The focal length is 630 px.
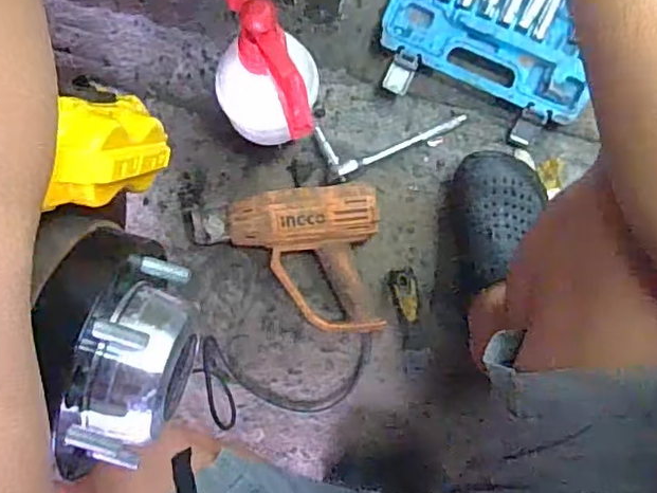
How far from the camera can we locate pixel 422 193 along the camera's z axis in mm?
839

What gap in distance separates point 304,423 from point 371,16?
21.63 inches

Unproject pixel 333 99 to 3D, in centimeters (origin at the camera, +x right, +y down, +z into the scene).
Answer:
(0.7, -19.4, 83.9)

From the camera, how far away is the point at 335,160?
815mm

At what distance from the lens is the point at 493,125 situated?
83.5 cm

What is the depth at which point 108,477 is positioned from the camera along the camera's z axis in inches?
26.76

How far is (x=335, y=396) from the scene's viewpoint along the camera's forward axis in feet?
2.779

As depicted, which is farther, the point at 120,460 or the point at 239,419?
the point at 239,419

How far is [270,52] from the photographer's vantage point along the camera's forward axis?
592 millimetres

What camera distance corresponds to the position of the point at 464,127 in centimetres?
83.8

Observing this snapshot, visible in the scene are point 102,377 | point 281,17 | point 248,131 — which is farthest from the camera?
point 281,17

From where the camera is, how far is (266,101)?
72.1 centimetres

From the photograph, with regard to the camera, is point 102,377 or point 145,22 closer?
point 102,377

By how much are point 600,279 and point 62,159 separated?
31.8 centimetres

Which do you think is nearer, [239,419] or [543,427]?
[543,427]

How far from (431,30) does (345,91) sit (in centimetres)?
13.2

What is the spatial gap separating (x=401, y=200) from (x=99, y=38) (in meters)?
0.459

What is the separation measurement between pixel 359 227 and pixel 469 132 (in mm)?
202

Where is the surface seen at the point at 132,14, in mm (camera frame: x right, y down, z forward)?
(-264, -313, 841)

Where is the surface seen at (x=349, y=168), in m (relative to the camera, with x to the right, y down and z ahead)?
(0.027, -0.100, 0.813)

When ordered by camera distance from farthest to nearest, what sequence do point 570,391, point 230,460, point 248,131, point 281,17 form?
point 281,17 > point 248,131 > point 230,460 > point 570,391

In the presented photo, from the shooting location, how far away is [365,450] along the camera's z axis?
840 mm

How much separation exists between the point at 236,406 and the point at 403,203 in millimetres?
355
